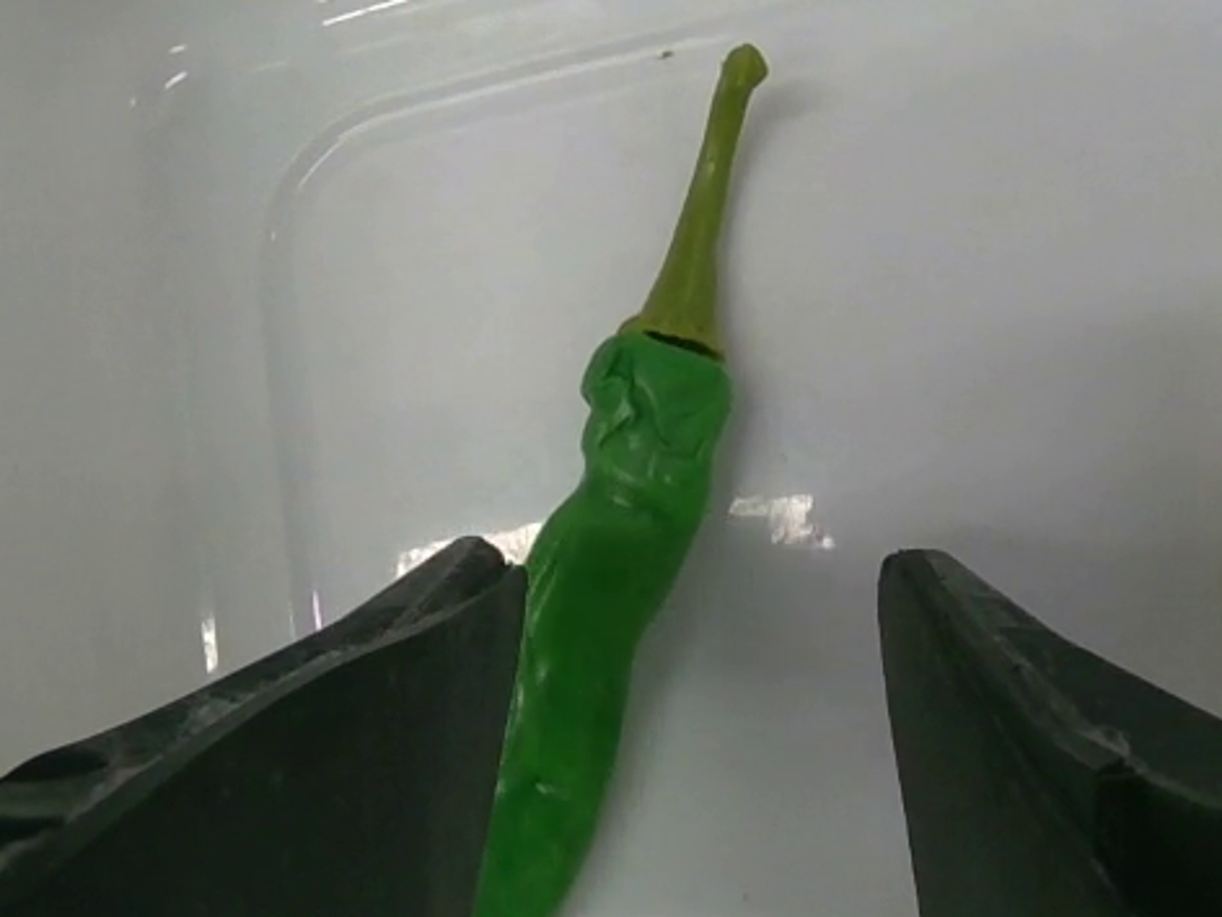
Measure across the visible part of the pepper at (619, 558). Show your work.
Physical span ≈ 2.3 cm
Edge pixels: (538, 533), (675, 575)
Span in pixels = √((675 − 538)² + (575 − 533)²) = 143 px
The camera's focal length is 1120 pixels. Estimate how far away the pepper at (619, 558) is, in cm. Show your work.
Depth = focal length × physical span / span in pixels = 1120 × 2.3 / 143 = 18.0 cm
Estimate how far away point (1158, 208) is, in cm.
18.2
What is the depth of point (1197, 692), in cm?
17.6
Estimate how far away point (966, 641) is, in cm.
10.7
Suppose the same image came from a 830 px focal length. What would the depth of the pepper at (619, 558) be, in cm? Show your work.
Depth = focal length × physical span / span in pixels = 830 × 2.3 / 143 = 13.3 cm
